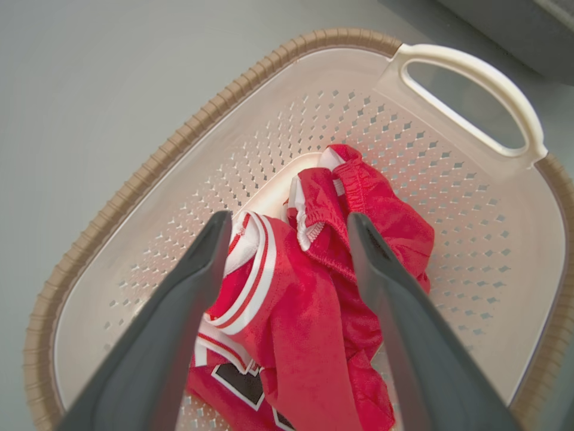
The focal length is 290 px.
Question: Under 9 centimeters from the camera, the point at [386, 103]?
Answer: No

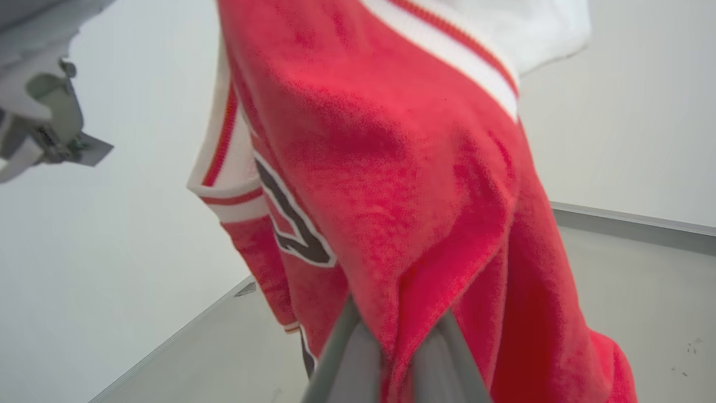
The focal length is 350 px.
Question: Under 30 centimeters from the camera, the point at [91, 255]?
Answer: No

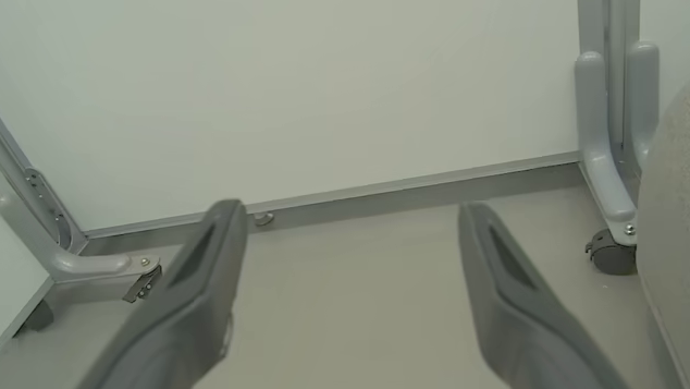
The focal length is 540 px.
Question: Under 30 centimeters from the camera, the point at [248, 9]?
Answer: No

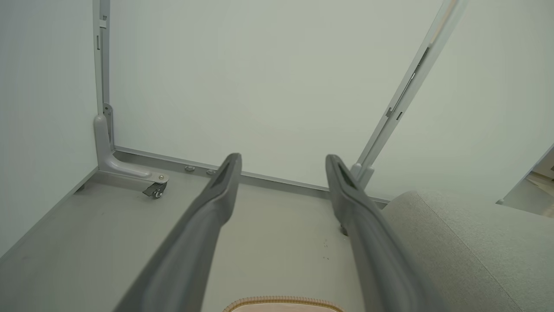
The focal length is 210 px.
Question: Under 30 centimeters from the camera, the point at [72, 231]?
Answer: No

